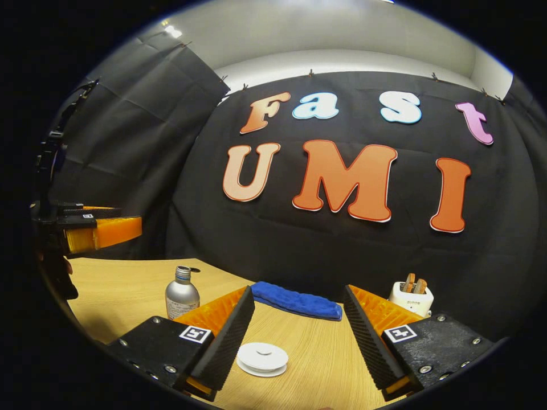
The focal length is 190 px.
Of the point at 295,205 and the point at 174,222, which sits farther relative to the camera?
the point at 174,222

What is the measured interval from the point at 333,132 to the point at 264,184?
0.39 metres

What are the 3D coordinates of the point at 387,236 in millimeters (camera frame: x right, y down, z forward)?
(377, 120, 515)

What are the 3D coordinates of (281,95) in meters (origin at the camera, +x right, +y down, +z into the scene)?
(0.021, -0.757, 0.924)

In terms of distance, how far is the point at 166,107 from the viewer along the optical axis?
784mm

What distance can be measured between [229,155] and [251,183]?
268mm

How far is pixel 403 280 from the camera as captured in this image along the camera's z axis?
18.37 inches

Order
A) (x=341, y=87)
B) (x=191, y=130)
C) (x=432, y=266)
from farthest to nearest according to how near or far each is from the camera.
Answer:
1. (x=191, y=130)
2. (x=341, y=87)
3. (x=432, y=266)

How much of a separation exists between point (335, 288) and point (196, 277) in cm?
55.4

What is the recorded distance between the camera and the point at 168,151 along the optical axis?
0.89m

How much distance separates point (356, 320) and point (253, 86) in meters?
1.49

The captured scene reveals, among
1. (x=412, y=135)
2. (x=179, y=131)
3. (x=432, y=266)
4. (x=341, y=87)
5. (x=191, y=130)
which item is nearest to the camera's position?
(x=432, y=266)

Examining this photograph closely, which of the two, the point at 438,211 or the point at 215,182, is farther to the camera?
the point at 215,182

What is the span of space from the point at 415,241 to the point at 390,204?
17.1 centimetres

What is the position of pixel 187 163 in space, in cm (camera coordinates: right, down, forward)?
(-54.3, -29.4, 102.6)

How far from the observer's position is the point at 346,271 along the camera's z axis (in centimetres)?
57.5

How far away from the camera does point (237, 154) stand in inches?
35.94

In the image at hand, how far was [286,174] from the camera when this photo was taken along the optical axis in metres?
0.75

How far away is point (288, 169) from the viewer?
0.75 m

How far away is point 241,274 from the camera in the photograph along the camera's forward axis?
0.76 metres

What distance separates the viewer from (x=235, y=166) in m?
0.90

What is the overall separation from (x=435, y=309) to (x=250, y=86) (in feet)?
6.26

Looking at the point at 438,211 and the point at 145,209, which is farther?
the point at 145,209
